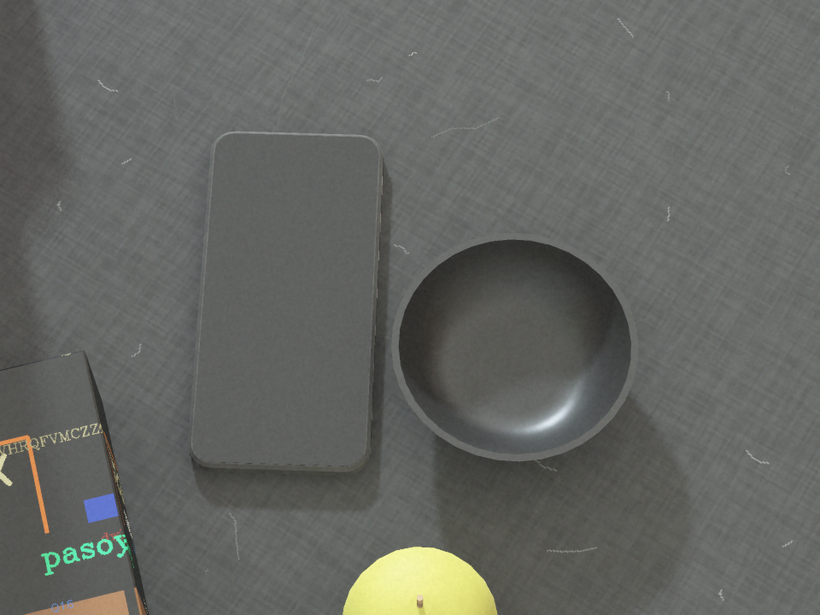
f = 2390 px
<question>What's the additional depth of the surface at x=373, y=116 compared with the surface at x=38, y=533?</question>
<answer>138 mm</answer>
<question>What's the camera's distance to the surface at x=408, y=589?</question>
<answer>913 mm</answer>
<question>The surface at x=240, y=572 is how far from the camera?</question>
<answer>974 mm</answer>
<question>Estimate the distance from the camera to the surface at x=271, y=448.</question>
<answer>987 mm</answer>
<question>Can you tell how far the surface at x=397, y=563 is from the camera?</question>
<answer>923 mm</answer>
<question>What's the camera depth reading for the surface at x=102, y=225?</question>
<answer>1037 mm</answer>
